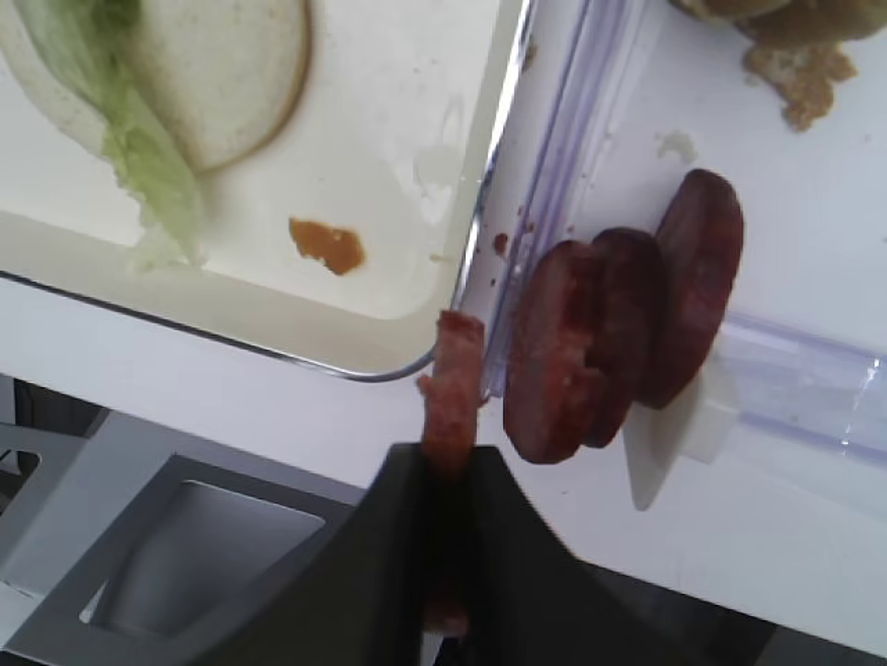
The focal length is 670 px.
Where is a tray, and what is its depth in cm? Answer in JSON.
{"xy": [383, 153], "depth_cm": 20.0}
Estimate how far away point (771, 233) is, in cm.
19.1
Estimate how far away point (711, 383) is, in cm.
17.2
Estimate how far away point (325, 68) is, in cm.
19.4
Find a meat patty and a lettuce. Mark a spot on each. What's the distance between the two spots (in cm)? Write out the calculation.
Meat patty: at (700, 235), depth ≈ 15.2 cm
Lettuce: at (78, 35), depth ≈ 16.3 cm
Gap across the image ≈ 15.3 cm
Depth gap = 16.3 - 15.2 = 1.1 cm
Straight-line distance = √(gap across the image² + depth gap²) = √(15.3² + 1.1²) = 15.3 cm
